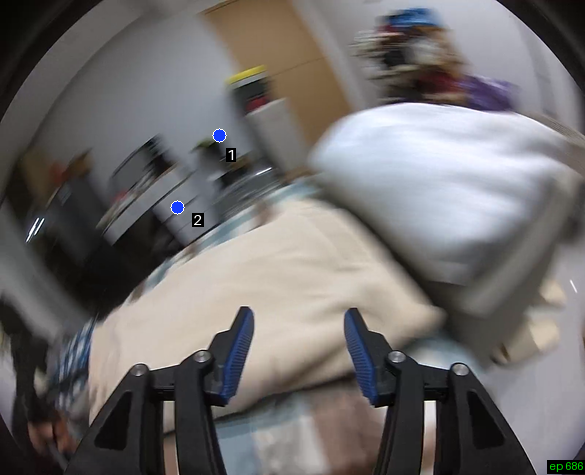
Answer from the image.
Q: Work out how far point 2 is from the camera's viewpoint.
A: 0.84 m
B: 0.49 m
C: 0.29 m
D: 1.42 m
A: D
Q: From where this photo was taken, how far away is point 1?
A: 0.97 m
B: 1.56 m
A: B
